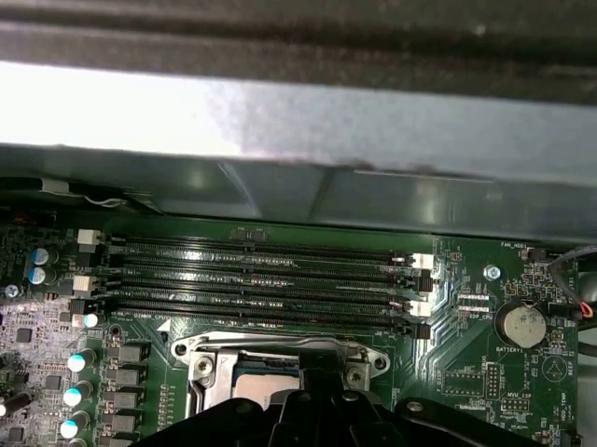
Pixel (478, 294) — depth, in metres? It's 0.178 metres away.
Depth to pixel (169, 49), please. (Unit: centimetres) Close to 3.0 centimetres.
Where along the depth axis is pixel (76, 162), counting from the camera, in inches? Approximately 4.2 inches.
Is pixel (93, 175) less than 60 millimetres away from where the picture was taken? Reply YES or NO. NO
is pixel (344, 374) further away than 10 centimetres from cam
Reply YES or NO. YES
